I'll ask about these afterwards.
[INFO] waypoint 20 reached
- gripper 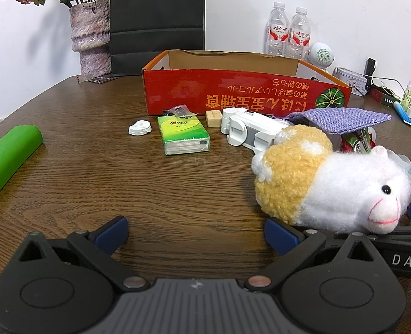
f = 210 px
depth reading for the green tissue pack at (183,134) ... 0.22 m
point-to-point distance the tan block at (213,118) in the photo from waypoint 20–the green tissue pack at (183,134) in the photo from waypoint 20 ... 0.07 m
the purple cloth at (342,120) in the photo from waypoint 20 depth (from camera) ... 0.19 m
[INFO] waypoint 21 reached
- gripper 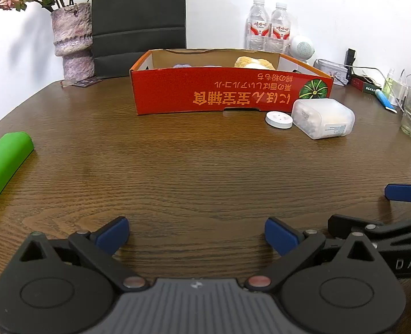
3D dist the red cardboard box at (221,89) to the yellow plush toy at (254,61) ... 0.18 m
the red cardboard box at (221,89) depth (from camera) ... 0.29 m
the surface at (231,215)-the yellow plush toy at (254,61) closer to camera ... the surface at (231,215)
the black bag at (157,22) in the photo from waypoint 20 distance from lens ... 0.43 m
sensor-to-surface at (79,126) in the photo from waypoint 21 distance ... 0.28 m
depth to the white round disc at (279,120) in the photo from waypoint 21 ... 0.28 m
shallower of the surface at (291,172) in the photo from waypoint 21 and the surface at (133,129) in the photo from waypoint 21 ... the surface at (291,172) in the photo from waypoint 21
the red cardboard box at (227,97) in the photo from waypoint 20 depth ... 0.28 m
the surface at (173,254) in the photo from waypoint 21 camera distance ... 0.14 m
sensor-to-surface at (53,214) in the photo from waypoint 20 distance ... 0.15 m
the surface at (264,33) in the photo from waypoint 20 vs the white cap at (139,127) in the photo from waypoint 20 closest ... the white cap at (139,127) in the photo from waypoint 20
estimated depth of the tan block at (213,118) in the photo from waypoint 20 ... 0.27 m
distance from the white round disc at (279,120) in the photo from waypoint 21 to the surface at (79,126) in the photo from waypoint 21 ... 0.29 m
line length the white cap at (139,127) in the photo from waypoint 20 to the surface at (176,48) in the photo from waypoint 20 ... 0.33 m
